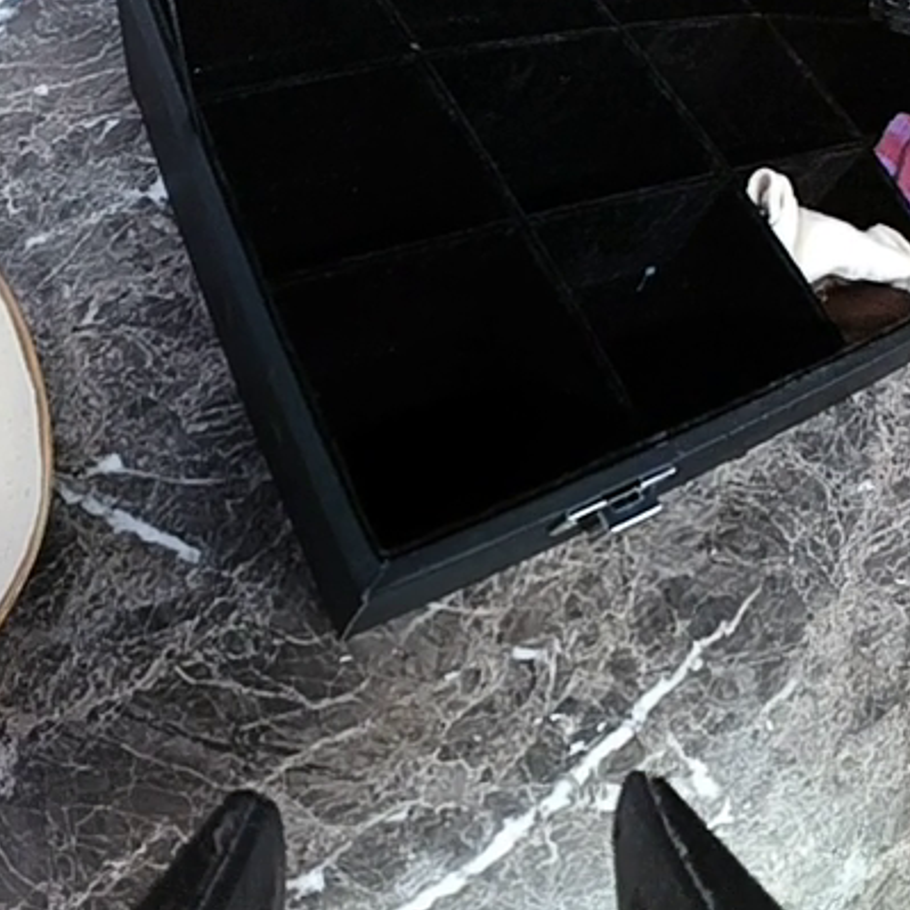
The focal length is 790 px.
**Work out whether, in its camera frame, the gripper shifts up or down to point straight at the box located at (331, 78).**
up

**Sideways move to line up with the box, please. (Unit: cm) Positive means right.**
-4

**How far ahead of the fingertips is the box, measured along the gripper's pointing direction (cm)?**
20

